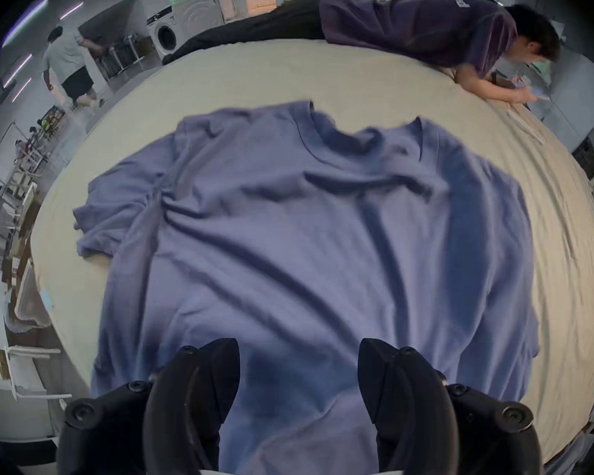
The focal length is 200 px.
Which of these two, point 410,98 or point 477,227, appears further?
point 410,98

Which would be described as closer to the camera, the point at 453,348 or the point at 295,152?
the point at 453,348

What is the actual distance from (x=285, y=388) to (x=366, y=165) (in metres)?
0.236

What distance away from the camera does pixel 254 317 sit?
161 millimetres

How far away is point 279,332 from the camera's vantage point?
15.4cm

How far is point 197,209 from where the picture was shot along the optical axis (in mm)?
205

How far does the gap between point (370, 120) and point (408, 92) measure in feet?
0.569

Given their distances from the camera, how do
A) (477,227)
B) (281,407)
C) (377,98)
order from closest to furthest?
1. (281,407)
2. (477,227)
3. (377,98)

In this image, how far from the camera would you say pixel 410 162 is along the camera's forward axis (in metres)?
0.208

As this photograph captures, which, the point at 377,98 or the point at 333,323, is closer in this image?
the point at 333,323

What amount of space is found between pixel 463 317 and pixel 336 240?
0.146 metres

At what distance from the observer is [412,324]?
0.142 meters

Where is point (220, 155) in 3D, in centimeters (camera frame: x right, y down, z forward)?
(-9.7, -10.6, 23.5)

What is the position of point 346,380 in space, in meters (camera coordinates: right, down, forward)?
(0.039, 0.113, 0.132)

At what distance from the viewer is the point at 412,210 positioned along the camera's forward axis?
18.9 cm

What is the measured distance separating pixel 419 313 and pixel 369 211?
0.349ft

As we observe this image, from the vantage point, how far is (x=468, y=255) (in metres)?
0.160

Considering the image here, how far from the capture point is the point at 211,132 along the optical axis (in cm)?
24.9

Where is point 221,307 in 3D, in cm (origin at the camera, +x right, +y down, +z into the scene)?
(-6.9, 6.3, 16.9)

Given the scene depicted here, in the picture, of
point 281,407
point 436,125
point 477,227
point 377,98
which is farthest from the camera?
point 377,98

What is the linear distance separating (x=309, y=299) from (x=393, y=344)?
0.081 m

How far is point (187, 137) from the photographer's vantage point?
25.3 centimetres

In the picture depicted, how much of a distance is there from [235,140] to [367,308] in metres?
0.250
